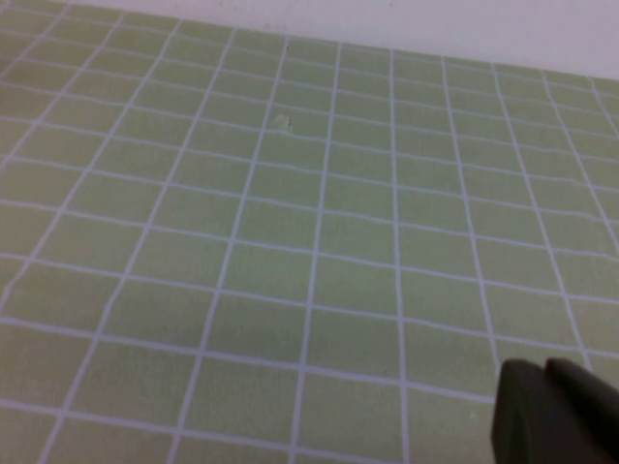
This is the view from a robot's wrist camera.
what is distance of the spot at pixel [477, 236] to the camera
383 mm
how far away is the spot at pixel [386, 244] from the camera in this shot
365 mm
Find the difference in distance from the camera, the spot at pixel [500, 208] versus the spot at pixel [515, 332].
83 mm
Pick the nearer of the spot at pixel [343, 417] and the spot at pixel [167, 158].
the spot at pixel [343, 417]
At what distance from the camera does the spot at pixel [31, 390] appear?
260 mm
